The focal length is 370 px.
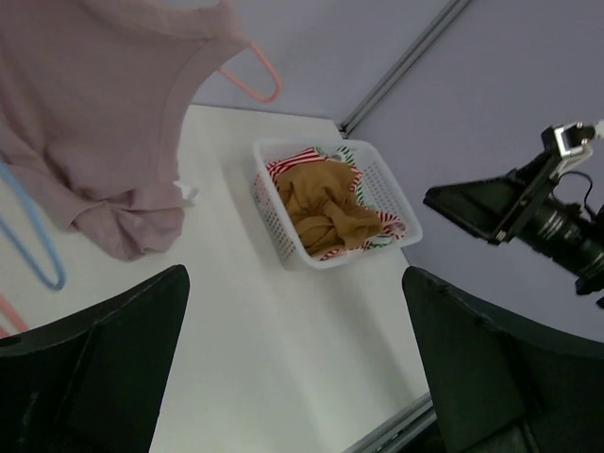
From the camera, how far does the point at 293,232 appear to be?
59.7 cm

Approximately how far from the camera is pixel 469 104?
0.825 meters

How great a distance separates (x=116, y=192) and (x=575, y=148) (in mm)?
562

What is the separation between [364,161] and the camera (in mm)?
869

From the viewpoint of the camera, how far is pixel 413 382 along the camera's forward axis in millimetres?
715

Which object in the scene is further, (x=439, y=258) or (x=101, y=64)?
(x=439, y=258)

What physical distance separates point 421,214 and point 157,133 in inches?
27.79

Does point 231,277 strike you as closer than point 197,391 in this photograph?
No

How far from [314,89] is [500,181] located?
0.622m

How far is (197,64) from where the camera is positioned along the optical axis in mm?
368

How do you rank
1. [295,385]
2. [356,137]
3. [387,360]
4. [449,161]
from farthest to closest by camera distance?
1. [356,137]
2. [449,161]
3. [387,360]
4. [295,385]

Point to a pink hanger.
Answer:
(277,81)

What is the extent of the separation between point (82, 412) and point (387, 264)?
2.649 feet

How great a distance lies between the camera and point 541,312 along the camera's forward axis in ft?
2.500

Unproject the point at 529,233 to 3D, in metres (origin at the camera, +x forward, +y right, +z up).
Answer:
(0.391, 0.243, -0.004)

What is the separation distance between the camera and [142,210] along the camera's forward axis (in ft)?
1.858

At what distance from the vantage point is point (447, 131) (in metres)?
0.870

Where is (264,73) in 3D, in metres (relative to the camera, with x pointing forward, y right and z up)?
(0.777, -0.082, 0.333)
